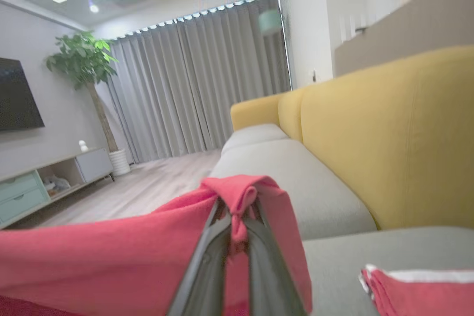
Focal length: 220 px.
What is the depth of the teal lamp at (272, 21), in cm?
264.0
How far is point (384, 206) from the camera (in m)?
0.54
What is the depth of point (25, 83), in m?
2.16
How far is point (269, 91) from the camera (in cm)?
342.2
